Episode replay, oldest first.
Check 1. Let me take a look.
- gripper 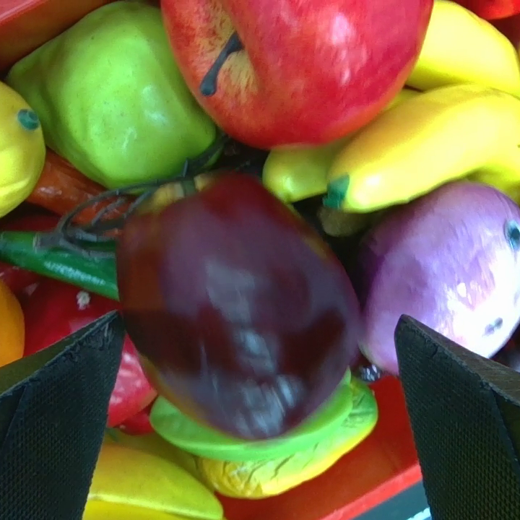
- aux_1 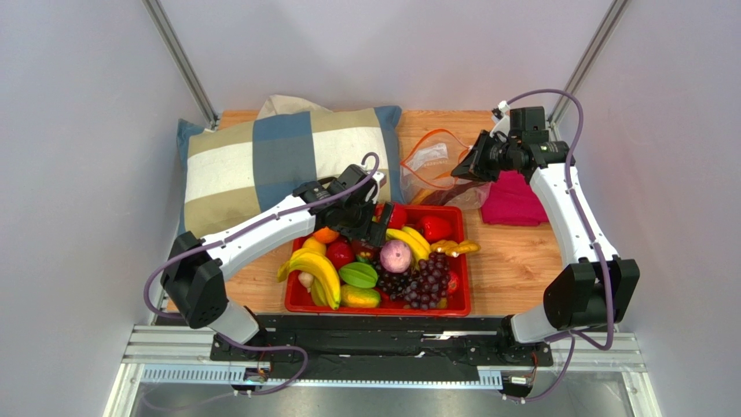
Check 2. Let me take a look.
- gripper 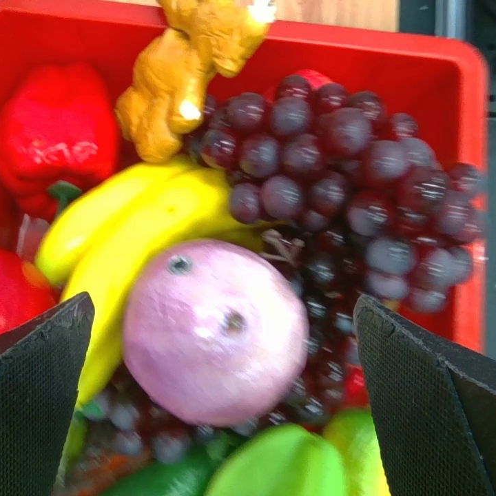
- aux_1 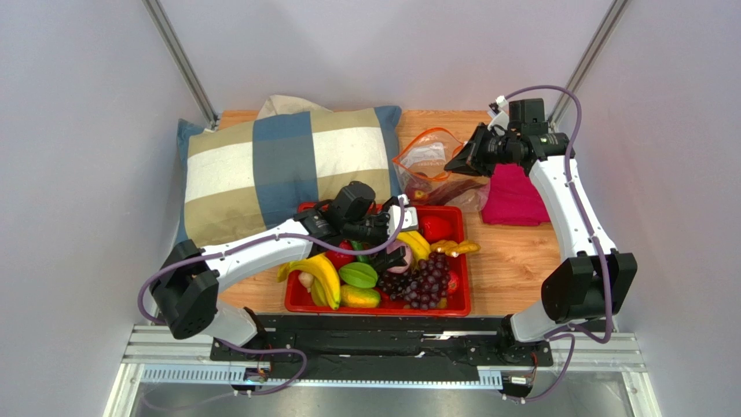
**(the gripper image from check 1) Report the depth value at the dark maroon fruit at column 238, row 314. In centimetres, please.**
12.5 centimeters

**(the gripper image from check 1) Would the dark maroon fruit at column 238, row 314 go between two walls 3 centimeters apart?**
no

